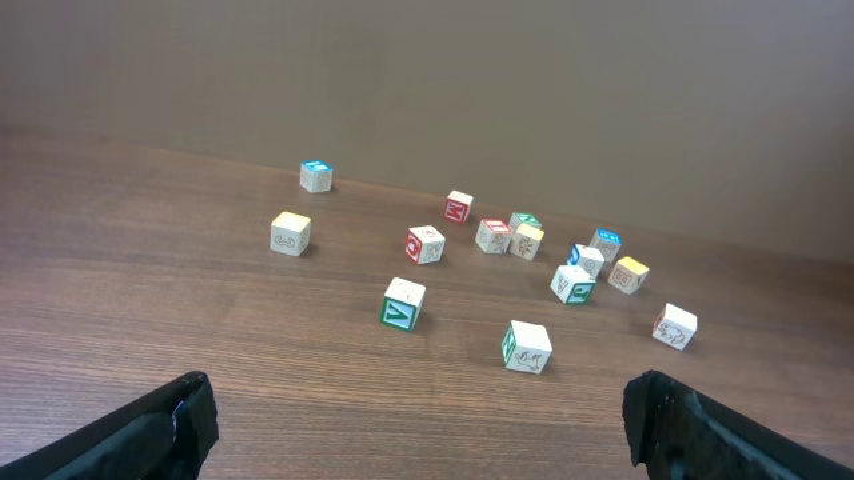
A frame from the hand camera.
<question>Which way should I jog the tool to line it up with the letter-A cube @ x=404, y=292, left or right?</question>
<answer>left</answer>
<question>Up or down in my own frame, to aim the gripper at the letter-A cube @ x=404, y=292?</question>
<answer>down</answer>
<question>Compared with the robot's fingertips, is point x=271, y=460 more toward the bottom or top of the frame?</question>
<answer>bottom</answer>
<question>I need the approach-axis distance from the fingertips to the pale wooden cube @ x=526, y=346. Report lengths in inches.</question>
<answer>7.9in</answer>
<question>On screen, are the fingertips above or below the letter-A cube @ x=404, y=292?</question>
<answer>below</answer>
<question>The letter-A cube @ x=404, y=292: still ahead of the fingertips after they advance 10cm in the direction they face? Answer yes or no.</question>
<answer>yes</answer>
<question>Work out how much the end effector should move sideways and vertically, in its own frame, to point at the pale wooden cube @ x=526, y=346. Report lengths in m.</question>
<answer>right by 0.079m, then down by 0.153m</answer>
